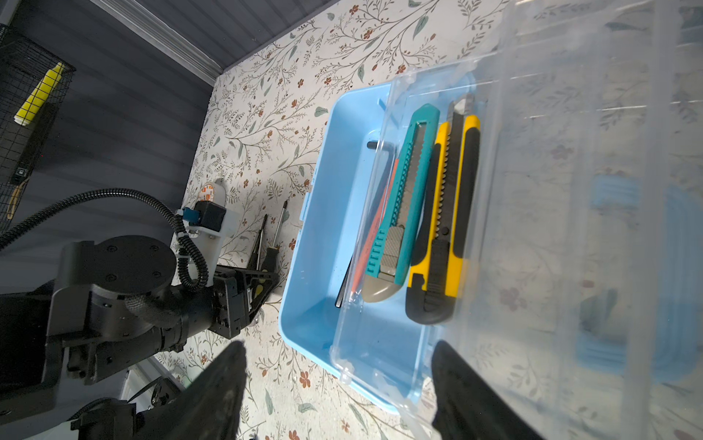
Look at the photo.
**Question:** What's the depth to the spot at pixel 141,355?
**Answer:** Around 23.1 centimetres.

**Question:** Estimate the camera's range to the spot at pixel 250,280.
**Answer:** About 31.8 centimetres.

**Question:** Identify whichever of the spot at pixel 246,25 and the spot at pixel 282,288 lies farther from the camera.
**Answer:** I think the spot at pixel 246,25.

**Question:** How far is the spot at pixel 250,280 away from the spot at pixel 576,195?
**Answer:** Just about 34.2 centimetres.

**Question:** Is the spot at pixel 449,187 located more distant from the camera compared to the spot at pixel 469,247? Write 1 for yes and 0 for no.
**Answer:** 1

**Question:** Looking at this photo, what's the depth of the spot at pixel 576,195?
**Answer:** 20.2 centimetres or so.

